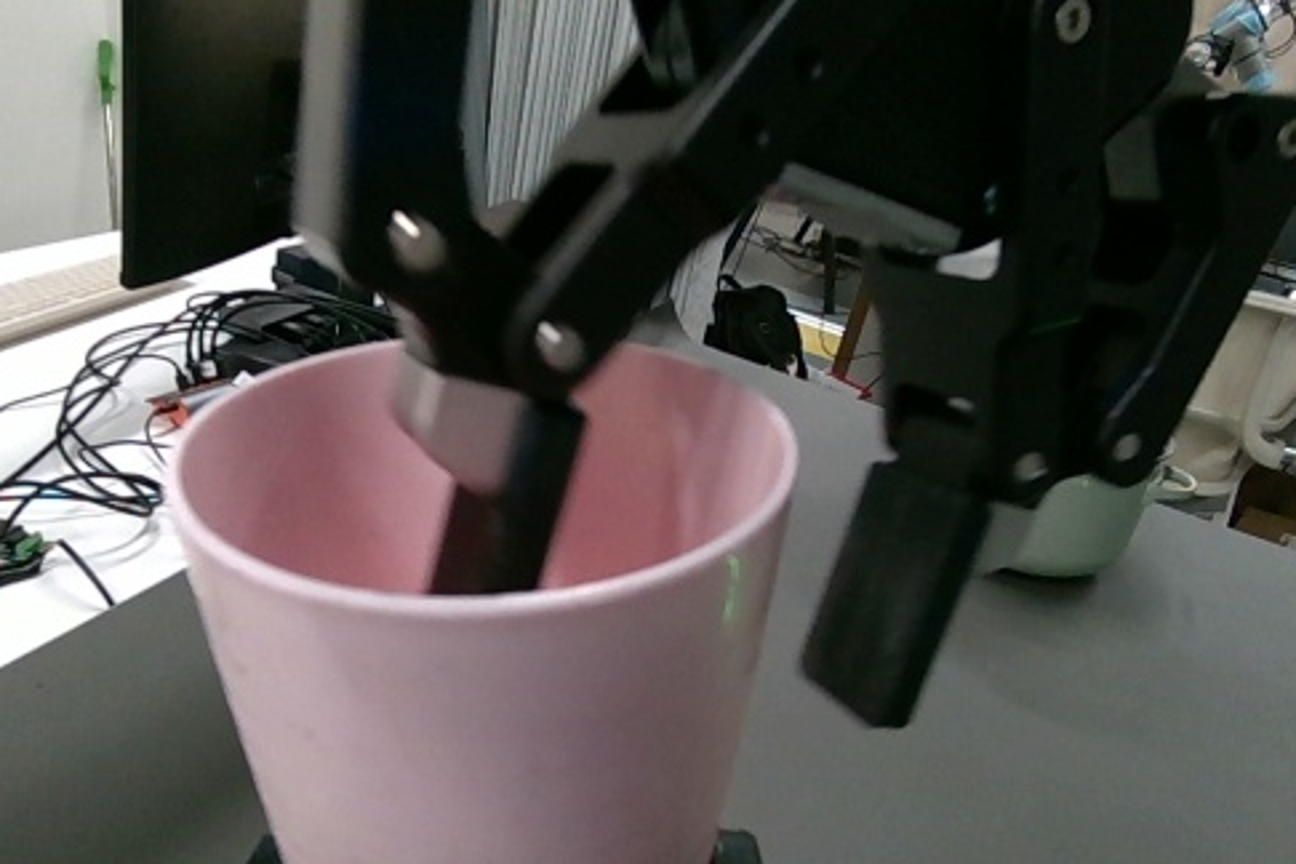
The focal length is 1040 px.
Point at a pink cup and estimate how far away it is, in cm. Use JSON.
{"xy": [492, 777], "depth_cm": 9.8}
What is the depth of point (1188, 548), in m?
1.158
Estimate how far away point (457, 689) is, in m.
0.091
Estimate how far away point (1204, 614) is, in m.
1.029
